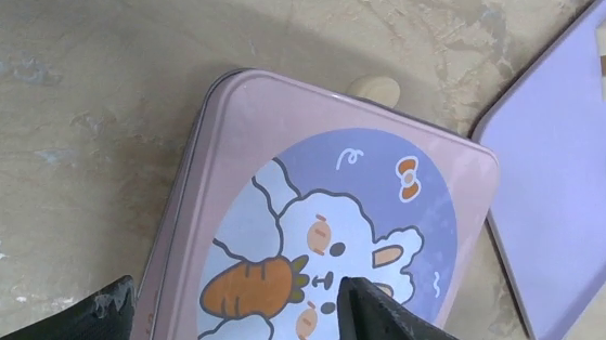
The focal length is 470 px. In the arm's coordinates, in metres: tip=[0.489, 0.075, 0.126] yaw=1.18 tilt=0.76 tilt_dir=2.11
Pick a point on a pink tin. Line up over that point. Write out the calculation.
Pink tin: pixel (330, 190)
Where the gripper would land: (189, 243)
Gap right in the picture ≈ 0.072 m
Gap up in the picture ≈ 0.014 m
Picture right, in the arm's axes = (cos(yaw), sin(yaw)) = (cos(1.18), sin(1.18)) = (0.381, 0.925)
Picture up, in the arm's axes = (-sin(yaw), cos(yaw)) = (-0.925, 0.381)
Move = gap right * picture right + gap up * picture up = 0.072 * (0.381, 0.925) + 0.014 * (-0.925, 0.381) = (0.014, 0.072) m
Goal = tip + move = (0.489, 0.075) + (0.014, 0.072) = (0.503, 0.147) m
Distance to move = sqrt(0.014^2 + 0.072^2) = 0.073 m
Lined up already (within 0.02 m)? 0.073 >= 0.02, so no
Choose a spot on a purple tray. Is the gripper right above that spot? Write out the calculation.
Purple tray: pixel (569, 213)
Where the gripper would land: (189, 243)
Gap right in the picture ≈ 0.418 m
Gap up in the picture ≈ -0.053 m, ignoring height (the point only appears above the landing spot because of the viewpoint)
Picture right, in the arm's axes = (cos(yaw), sin(yaw)) = (cos(1.18), sin(1.18)) = (0.381, 0.925)
Picture up, in the arm's axes = (-sin(yaw), cos(yaw)) = (-0.925, 0.381)
Move = gap right * picture right + gap up * picture up = 0.418 * (0.381, 0.925) + (-0.053) * (-0.925, 0.381) = (0.208, 0.366) m
Goal = tip + move = (0.489, 0.075) + (0.208, 0.366) = (0.697, 0.441) m
Distance to move = sqrt(0.208^2 + 0.366^2) = 0.421 m
Lined up (within 0.02 m)? 0.421 >= 0.02, so no
